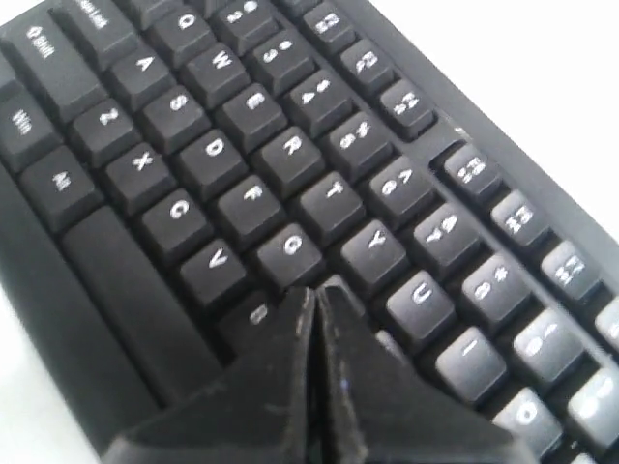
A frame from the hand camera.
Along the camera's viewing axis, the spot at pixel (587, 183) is 167 mm out.
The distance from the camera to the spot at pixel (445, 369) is 123 mm.
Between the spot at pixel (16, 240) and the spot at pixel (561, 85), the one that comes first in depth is the spot at pixel (16, 240).
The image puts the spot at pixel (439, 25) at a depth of 186 mm.
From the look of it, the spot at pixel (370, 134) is 144 mm from the camera.
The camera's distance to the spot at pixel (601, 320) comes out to 127 mm.
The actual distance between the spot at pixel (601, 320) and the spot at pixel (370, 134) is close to 80 mm.
